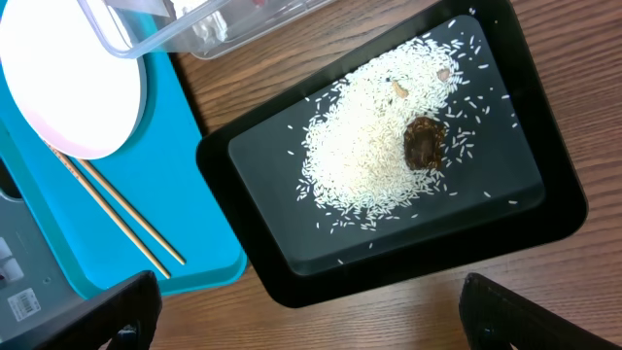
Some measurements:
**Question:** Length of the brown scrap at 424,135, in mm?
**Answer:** 43 mm.

